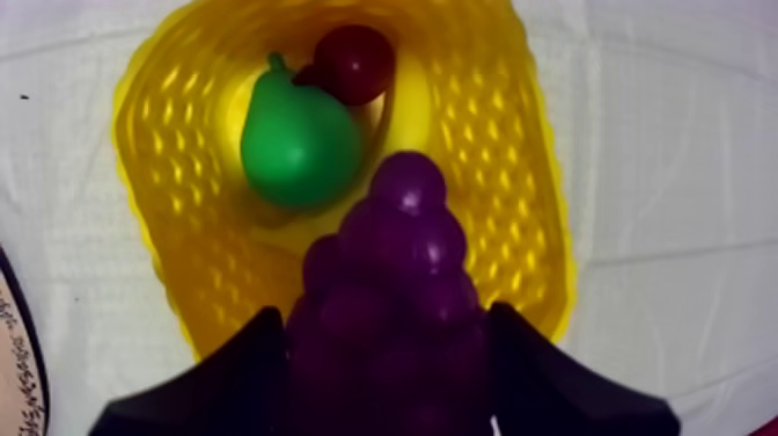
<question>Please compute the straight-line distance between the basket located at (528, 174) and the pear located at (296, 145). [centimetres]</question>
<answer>approximately 11.5 centimeters</answer>
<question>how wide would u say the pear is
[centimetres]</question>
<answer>approximately 6.6 centimeters</answer>
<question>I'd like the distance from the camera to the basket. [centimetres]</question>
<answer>approximately 21.9 centimeters</answer>
